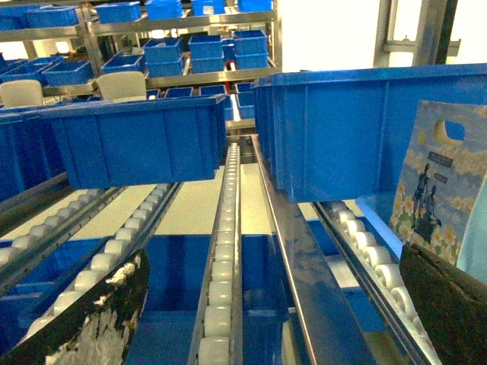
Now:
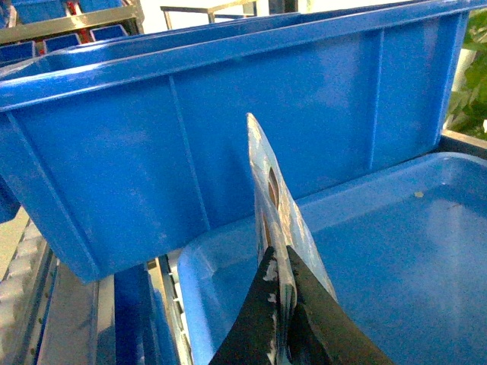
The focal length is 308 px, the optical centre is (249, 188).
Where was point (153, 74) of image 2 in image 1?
[381, 78]
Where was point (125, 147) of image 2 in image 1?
[349, 118]
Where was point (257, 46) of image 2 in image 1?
[444, 72]
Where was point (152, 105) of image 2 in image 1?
[372, 96]
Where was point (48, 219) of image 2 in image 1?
[294, 150]
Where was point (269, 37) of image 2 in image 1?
[453, 68]
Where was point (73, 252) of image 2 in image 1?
[296, 177]
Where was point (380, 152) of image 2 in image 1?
out of view
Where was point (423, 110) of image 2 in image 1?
out of view
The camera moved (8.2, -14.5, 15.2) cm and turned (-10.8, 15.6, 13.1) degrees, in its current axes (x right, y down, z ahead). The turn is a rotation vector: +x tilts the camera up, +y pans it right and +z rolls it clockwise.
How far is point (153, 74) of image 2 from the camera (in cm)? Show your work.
In image 1: (381, 78)
Lens distortion: small
Corrected for the turn = (381, 78) rotated by (10.8, -15.6, -13.1) degrees = (263, -2)
Disparity in x = 263 - 153 = 110 px
Pixels from centre = 263 - 249 = 14 px
Depth = (focal length * move right - pixels from centre * move ahead) / disparity = (308 * 8.2 - 14 * 15.2) / 110 = (2525.6 - 212.8) / 110 = 2312.8 / 110 = 21.0 cm
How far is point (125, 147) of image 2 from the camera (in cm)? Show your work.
In image 1: (349, 118)
Lens distortion: small
Corrected for the turn = (349, 118) rotated by (10.8, -15.6, -13.1) degrees = (241, 46)
Disparity in x = 241 - 125 = 116 px
Pixels from centre = 241 - 249 = -8 px
Depth = (focal length * move right - pixels from centre * move ahead) / disparity = (308 * 8.2 - (-8) * 15.2) / 116 = (2525.6 - (-121.6)) / 116 = 2647.2 / 116 = 22.8 cm
